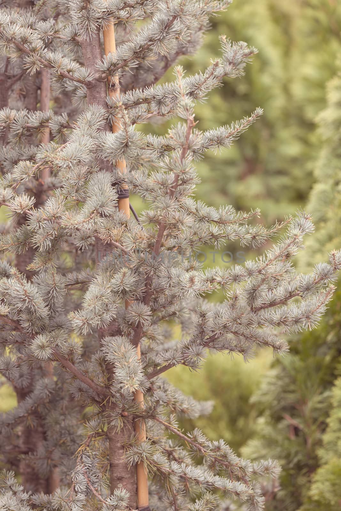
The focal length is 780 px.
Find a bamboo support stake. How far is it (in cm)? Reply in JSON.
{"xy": [125, 206], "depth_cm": 118.0}
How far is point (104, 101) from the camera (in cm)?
117.9
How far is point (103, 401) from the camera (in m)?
1.186
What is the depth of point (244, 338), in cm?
112.7
